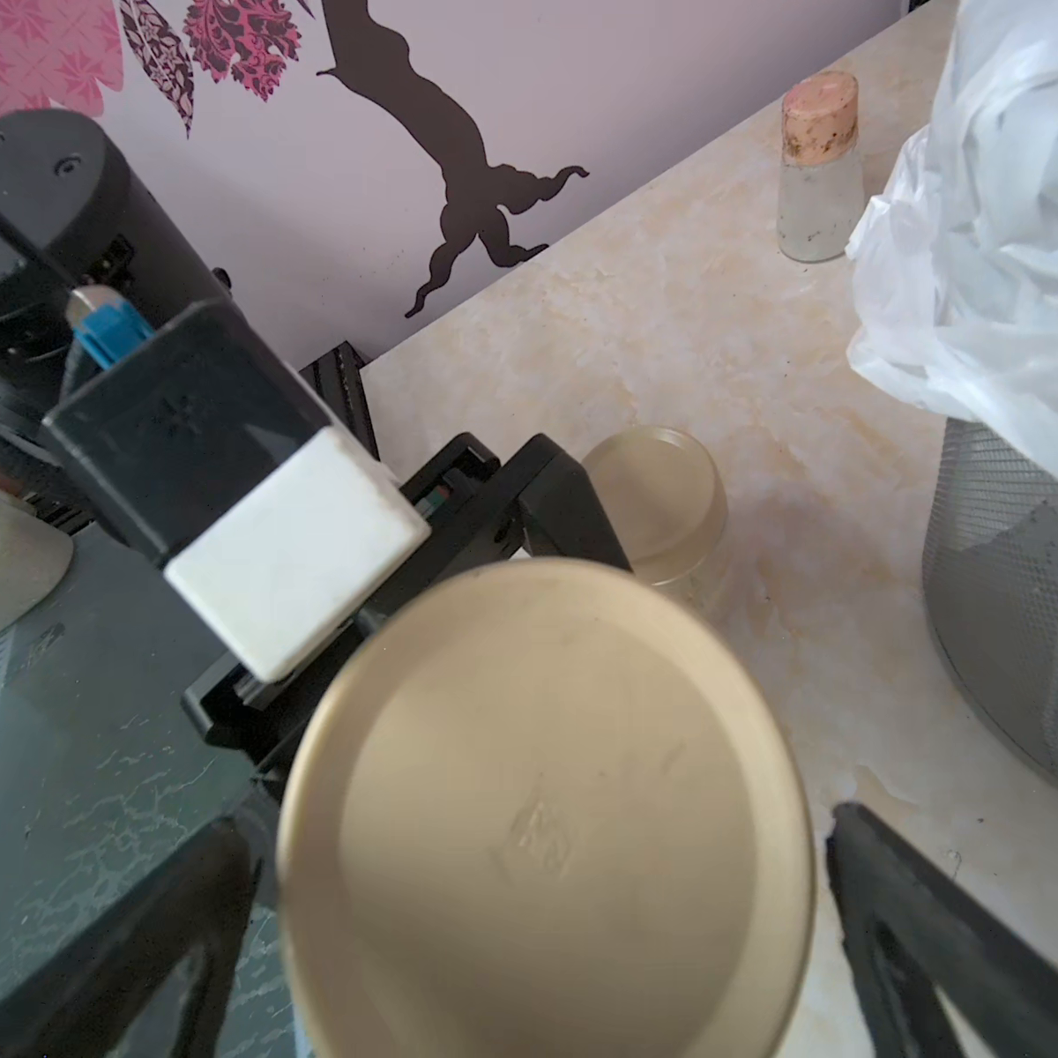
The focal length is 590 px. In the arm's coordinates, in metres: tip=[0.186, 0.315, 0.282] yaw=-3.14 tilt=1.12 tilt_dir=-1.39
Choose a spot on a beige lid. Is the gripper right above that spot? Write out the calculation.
Beige lid: pixel (545, 846)
Spot straight below the gripper: (542, 847)
Gap right in the picture ~ 0.002 m
Gap up in the picture ~ -0.001 m
Picture right, in the arm's axes = (cos(yaw), sin(yaw)) = (cos(-3.14), sin(-3.14)) = (-1.000, -0.002)
Picture up, in the arm's axes = (-sin(yaw), cos(yaw)) = (0.002, -1.000)
Move = gap right * picture right + gap up * picture up = 0.002 * (-1.000, -0.002) + (-0.001) * (0.002, -1.000) = (-0.002, 0.001) m
Goal = tip + move = (0.186, 0.315) + (-0.002, 0.001) = (0.184, 0.316) m
Distance to move = sqrt((-0.002)**2 + 0.001**2) = 0.002 m
Lined up (within 0.02 m)? 0.002 < 0.02, so yes
